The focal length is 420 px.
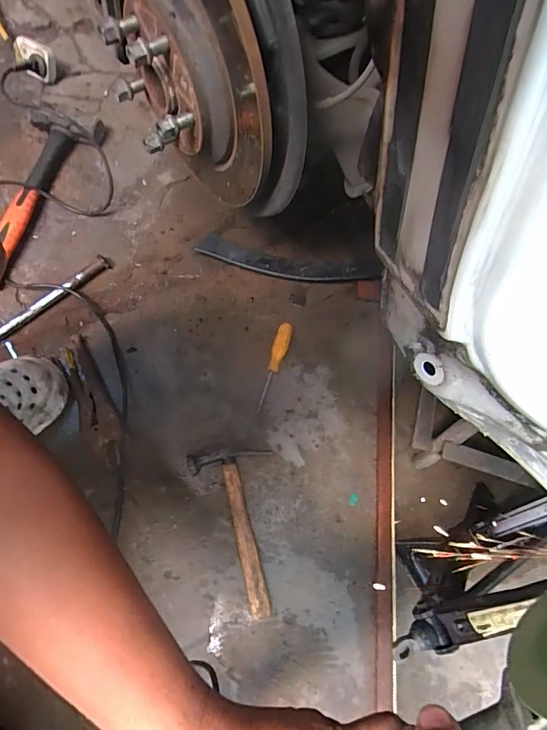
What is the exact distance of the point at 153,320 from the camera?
720mm

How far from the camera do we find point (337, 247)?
82.4 centimetres

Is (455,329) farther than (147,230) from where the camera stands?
No

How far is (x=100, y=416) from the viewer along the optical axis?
0.649 metres

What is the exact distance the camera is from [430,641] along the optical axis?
1.389 feet

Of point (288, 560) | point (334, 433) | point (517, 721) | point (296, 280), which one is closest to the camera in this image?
point (517, 721)

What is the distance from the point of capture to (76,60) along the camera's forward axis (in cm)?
82.9

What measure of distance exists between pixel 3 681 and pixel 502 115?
0.744 m

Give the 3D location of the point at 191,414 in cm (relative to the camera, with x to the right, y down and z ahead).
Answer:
(-13.1, 7.9, 67.5)

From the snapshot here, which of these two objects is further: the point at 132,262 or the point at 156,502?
the point at 132,262

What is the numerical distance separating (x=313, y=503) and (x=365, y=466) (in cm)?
10.2

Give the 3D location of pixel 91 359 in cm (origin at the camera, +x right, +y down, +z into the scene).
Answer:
(-29.5, -0.9, 68.2)

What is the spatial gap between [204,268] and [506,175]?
699 millimetres

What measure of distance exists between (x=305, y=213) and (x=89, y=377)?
20.00 inches

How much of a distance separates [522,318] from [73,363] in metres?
0.669

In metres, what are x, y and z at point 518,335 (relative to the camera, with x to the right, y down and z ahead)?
(0.094, -0.011, 0.161)

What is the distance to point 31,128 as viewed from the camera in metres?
0.772

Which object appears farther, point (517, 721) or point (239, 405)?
point (239, 405)

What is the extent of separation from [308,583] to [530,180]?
1.983 ft

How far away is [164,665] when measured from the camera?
0.236 metres

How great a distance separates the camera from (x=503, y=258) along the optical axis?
0.443 ft

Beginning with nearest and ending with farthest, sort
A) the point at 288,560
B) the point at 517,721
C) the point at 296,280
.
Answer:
1. the point at 517,721
2. the point at 288,560
3. the point at 296,280

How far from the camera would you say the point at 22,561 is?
22.8 centimetres
